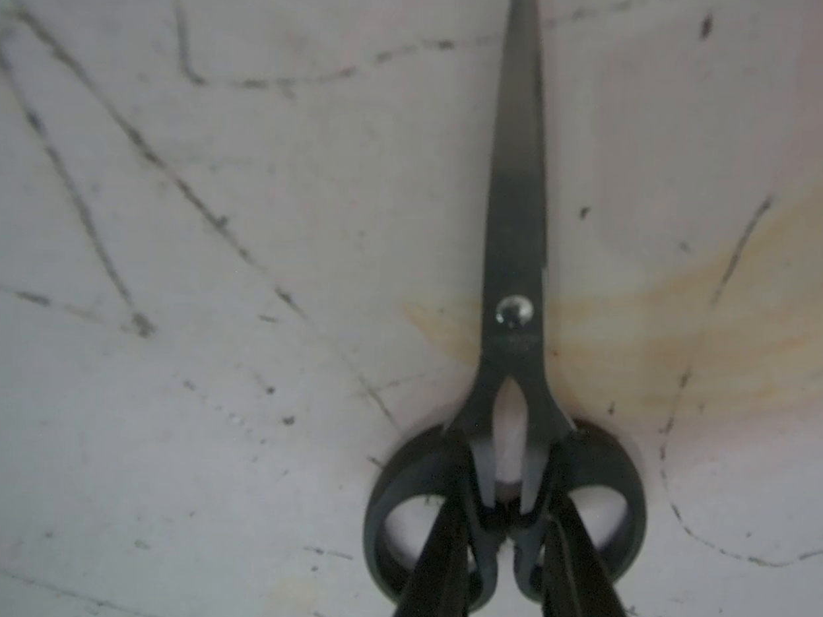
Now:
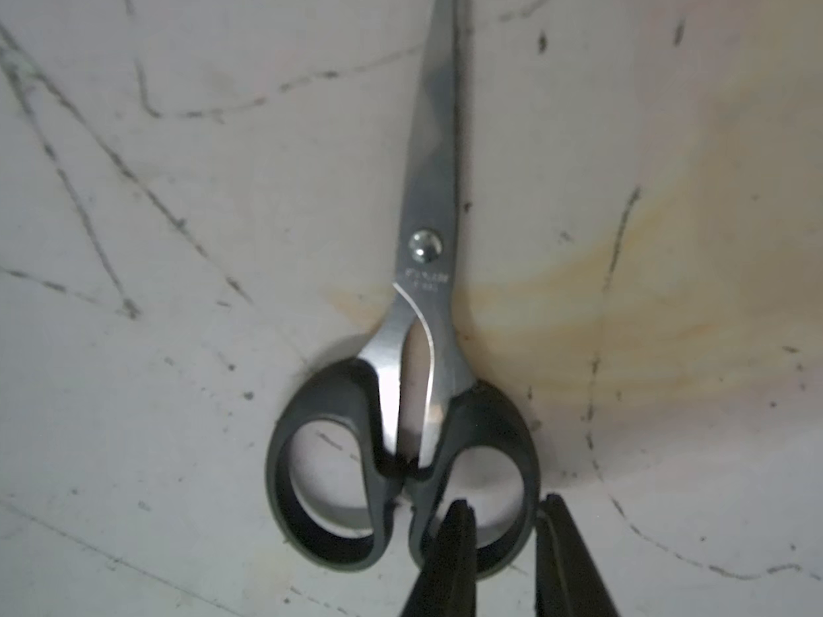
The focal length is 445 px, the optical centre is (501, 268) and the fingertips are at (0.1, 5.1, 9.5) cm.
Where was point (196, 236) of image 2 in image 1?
[240, 238]
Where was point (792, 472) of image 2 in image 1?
out of view
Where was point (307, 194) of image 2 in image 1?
[393, 191]
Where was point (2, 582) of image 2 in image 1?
out of view
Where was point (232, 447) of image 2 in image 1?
[262, 477]
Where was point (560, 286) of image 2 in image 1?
[667, 299]
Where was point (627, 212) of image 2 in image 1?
[754, 222]
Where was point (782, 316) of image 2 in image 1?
out of view
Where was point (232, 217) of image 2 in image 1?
[291, 216]
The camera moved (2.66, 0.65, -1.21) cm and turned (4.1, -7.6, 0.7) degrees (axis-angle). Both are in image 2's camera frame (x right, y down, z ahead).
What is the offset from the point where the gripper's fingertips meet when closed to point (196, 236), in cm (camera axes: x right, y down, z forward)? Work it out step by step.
Match in image 1: (240, 238)
Lens distortion: small
Without the rotation = (240, 238) rotated by (-4.1, 7.6, -0.7) degrees = (314, 273)
Shift in x = 314 − 196 = 118 px
Pixels from centre = 314 − 501 = -187 px
Depth = (focal length × move right − pixels from centre × move ahead) ÷ shift = (445 × 2.66 − (-187) × (-1.21)) ÷ 118 = (1183.7 − 226.27) ÷ 118 = 957.43 ÷ 118 = 8.1 cm
Right of the camera = (x − centre x) × depth ÷ focal length = (196 − 501) × 8.1 ÷ 445 = -5.6 cm
Down from the camera = (y − centre y) × depth ÷ focal length = (236 − 268) × 8.1 ÷ 445 = -0.6 cm
Offset = (right, down, depth) − fingertips = (-5.6, -0.6, 8.1) − (0.1, 5.1, 9.5) = (-5.7, -5.7, -1.4) cm
If I closed now, would that point be between the fingertips? no
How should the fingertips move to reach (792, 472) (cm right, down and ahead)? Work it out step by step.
Match in image 1: out of view, so can't triangulate
Depth ≈ 9.9 cm
Right of the camera ≈ 6.5 cm
Down from the camera ≈ 4.2 cm
Offset = (right, down, depth) − fingertips = (6.5, 4.2, 9.9) − (0.1, 5.1, 9.5) = (6.4, -0.9, 0.4) cm
If I closed now, would that point be between the fingertips? no
